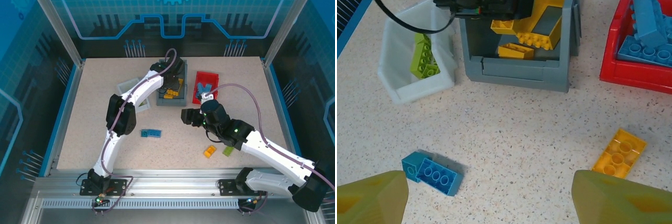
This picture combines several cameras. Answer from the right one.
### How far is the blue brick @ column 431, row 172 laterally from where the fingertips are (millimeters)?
Left: 81 millimeters.

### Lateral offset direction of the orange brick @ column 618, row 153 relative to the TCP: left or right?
Right.

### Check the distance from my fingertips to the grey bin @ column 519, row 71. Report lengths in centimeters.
24 centimeters.

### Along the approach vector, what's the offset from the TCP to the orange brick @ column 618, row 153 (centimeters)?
13 centimeters.

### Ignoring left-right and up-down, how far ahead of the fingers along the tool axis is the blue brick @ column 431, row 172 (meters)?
0.18 meters.

